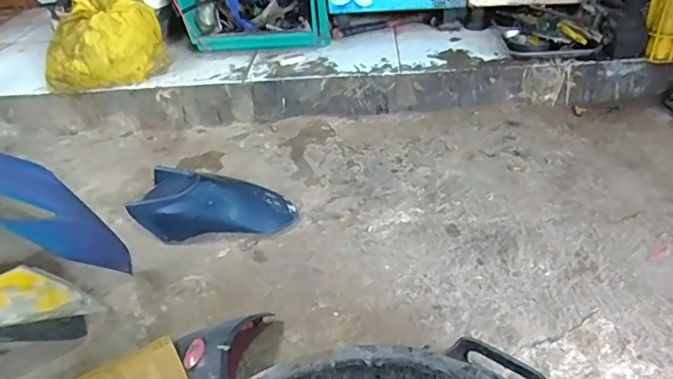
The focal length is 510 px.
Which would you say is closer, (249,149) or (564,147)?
(564,147)

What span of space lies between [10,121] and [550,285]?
1367 millimetres

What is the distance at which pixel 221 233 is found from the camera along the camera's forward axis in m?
1.04

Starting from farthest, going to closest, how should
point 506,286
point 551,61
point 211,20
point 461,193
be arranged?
1. point 211,20
2. point 551,61
3. point 461,193
4. point 506,286

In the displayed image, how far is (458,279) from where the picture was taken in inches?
34.62

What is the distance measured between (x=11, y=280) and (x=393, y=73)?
891mm

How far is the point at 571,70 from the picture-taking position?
4.083 ft

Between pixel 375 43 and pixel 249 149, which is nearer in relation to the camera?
pixel 249 149

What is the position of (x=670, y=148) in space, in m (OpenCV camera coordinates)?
(0.765, -0.095, 1.089)

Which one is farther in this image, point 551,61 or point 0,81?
point 0,81

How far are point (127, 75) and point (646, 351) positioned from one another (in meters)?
1.28

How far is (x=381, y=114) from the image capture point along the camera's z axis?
133.2 cm

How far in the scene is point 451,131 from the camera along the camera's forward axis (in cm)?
124.4

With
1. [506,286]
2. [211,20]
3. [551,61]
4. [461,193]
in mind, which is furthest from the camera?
[211,20]

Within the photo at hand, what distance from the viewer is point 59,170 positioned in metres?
1.27

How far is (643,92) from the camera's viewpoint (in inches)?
49.04

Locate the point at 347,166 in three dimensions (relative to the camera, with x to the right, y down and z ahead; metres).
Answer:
(0.029, -0.051, 1.184)

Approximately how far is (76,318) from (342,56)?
898 mm

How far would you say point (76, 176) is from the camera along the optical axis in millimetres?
1249

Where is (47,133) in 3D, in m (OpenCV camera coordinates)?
(-0.737, -0.141, 1.412)

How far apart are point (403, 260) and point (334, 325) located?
0.602 feet

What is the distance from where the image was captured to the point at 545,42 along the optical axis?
1279 millimetres

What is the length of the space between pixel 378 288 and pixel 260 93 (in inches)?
26.41
